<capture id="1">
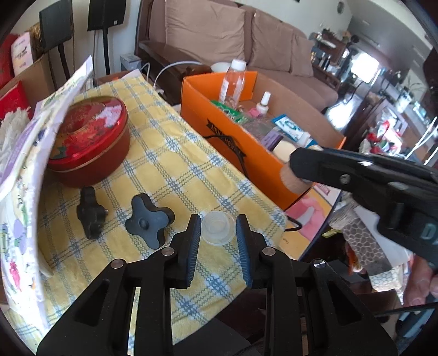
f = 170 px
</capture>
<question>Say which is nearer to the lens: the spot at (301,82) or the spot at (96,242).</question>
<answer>spot at (96,242)</answer>
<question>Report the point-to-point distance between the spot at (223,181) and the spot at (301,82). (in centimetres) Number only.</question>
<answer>145</answer>
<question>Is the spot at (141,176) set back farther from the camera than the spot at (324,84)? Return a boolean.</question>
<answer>False</answer>
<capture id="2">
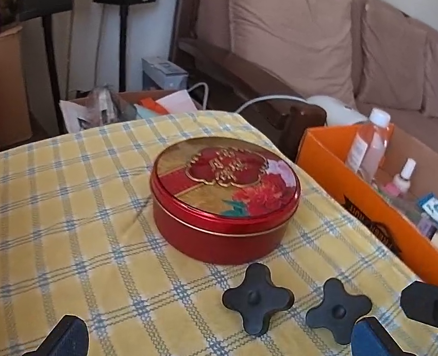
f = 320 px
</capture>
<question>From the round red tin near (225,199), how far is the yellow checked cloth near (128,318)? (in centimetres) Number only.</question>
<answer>10</answer>
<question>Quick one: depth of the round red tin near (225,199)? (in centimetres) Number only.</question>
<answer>21</answer>
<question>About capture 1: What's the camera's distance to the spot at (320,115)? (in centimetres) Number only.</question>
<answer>34</answer>
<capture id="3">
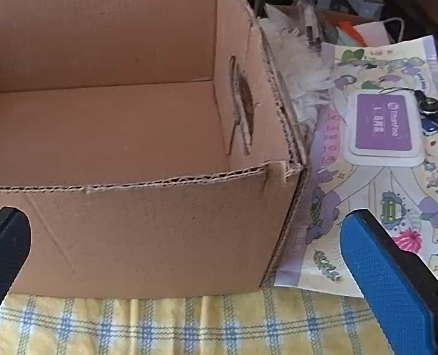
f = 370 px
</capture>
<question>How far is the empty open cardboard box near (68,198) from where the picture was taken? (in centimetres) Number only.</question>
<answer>14</answer>
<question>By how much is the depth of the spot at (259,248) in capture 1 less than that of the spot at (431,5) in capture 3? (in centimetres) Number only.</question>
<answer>64</answer>
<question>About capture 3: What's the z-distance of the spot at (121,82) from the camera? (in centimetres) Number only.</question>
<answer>39</answer>
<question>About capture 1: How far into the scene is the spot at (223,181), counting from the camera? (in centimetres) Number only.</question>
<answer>17</answer>
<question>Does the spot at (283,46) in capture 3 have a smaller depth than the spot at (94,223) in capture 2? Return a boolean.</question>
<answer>False</answer>
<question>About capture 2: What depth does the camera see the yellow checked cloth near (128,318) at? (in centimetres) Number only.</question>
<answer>18</answer>
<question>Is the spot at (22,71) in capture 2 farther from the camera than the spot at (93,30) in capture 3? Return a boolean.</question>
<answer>True</answer>
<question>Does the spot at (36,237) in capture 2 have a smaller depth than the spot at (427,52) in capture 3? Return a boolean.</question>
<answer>True</answer>
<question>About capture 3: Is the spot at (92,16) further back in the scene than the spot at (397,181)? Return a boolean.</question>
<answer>True</answer>
